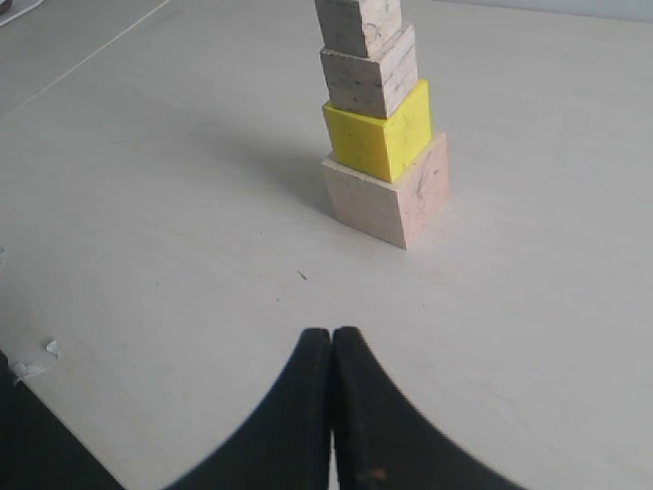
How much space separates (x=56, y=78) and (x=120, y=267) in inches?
18.98

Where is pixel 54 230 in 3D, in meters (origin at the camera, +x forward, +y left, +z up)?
(0.593, 0.316, -0.005)

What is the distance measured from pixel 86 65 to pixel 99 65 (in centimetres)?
2.8

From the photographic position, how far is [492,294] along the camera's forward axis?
16.19 inches

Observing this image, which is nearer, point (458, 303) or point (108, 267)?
point (458, 303)

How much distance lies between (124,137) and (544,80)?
0.531 metres

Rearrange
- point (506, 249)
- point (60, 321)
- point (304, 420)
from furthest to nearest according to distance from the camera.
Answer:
point (60, 321) → point (506, 249) → point (304, 420)

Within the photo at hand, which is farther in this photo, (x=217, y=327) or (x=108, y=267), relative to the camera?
(x=108, y=267)

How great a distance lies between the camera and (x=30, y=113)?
0.784 metres

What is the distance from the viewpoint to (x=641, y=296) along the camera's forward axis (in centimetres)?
38.3

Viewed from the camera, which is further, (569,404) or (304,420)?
(569,404)

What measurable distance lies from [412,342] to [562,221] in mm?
174

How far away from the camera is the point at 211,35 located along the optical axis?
0.820m

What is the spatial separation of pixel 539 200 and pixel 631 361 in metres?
0.161

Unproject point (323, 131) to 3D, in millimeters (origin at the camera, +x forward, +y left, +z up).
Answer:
(599, 1, 113)

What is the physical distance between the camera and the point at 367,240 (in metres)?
0.478

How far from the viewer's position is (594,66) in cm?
56.3

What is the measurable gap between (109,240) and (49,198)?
138mm

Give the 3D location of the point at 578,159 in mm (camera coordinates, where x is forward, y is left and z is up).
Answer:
(483, -241, 63)

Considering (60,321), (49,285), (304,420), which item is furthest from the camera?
(49,285)

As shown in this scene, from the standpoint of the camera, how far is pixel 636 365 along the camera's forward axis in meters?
0.351

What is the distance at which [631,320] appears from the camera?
373 mm

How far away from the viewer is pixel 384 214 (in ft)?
1.434
